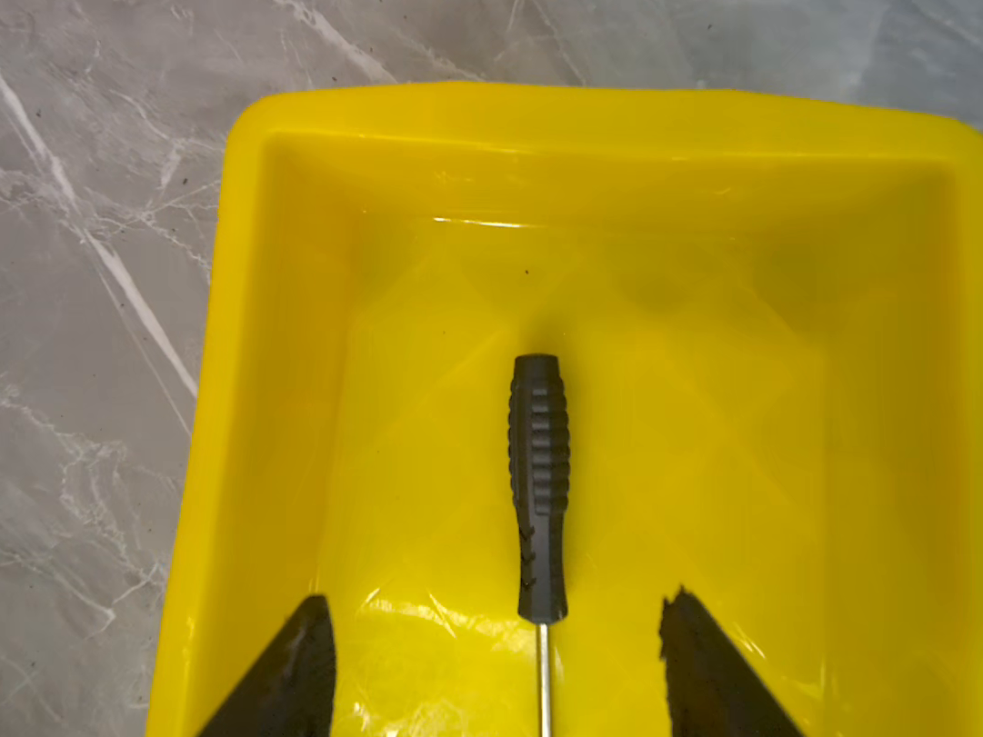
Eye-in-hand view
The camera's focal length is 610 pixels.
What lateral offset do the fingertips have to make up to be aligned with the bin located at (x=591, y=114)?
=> 19 mm to the right
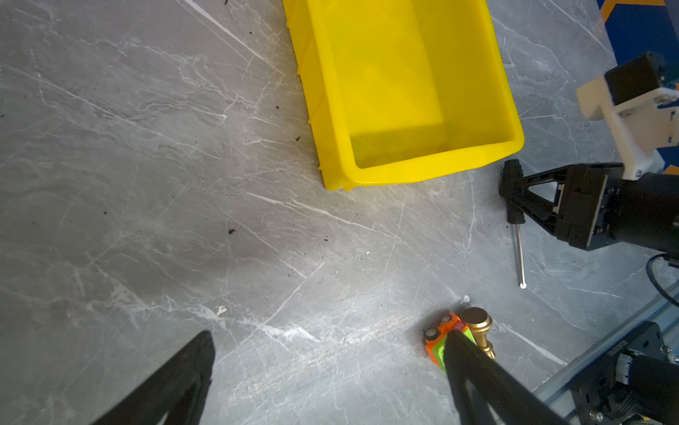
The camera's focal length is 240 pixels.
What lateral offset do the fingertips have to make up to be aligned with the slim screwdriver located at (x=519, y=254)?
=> 228 mm to the right
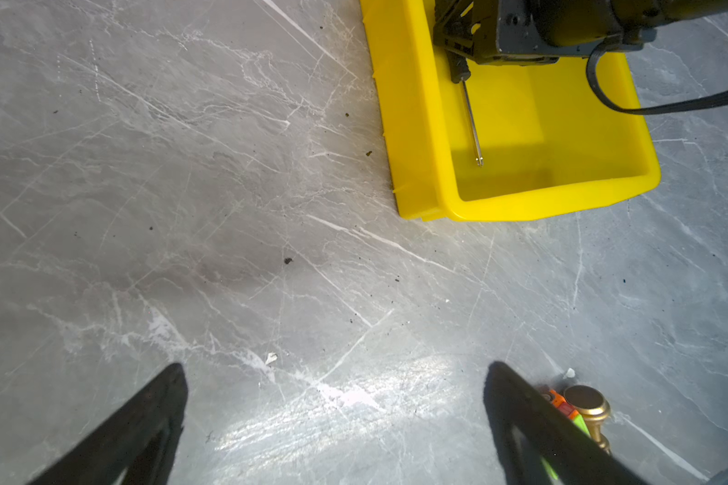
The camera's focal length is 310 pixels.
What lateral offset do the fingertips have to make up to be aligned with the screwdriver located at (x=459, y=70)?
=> 99 mm to the right
